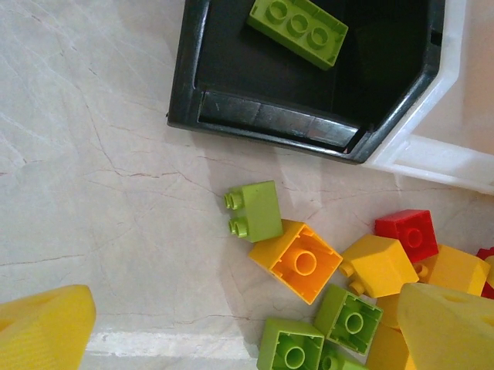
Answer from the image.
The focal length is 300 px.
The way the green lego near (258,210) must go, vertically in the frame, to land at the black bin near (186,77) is up.
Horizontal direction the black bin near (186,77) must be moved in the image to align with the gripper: right.
